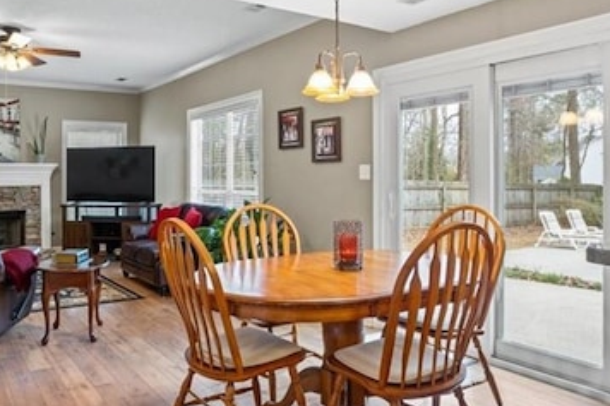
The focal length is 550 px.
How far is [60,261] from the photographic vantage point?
3965 mm

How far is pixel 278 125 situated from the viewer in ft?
17.3

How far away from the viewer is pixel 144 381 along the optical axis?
320 centimetres

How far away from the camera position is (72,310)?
15.5 feet

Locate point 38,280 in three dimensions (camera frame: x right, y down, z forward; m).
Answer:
(-2.23, 0.64, 4.50)

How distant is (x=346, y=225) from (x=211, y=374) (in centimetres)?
98

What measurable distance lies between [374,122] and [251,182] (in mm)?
2116

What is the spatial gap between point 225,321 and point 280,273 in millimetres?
569

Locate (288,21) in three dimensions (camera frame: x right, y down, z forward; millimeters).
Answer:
(-151, -1632, 4850)

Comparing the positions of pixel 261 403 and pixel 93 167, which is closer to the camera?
pixel 261 403

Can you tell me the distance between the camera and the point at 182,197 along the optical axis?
7.31 meters

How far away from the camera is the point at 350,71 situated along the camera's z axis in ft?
15.0

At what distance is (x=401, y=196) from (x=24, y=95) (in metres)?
6.13

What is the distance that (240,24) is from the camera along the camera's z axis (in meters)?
4.96

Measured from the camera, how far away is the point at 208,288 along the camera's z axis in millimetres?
2220

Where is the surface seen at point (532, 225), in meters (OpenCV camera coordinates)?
(1.36, 0.13, 3.40)

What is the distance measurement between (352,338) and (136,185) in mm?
5396

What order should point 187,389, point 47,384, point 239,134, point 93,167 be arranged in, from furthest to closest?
point 93,167, point 239,134, point 47,384, point 187,389

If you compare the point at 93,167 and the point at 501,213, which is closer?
the point at 501,213

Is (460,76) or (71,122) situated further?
(71,122)

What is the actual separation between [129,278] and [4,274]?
248 cm

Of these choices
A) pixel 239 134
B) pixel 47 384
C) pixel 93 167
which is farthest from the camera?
pixel 93 167

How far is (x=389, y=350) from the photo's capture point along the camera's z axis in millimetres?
1996
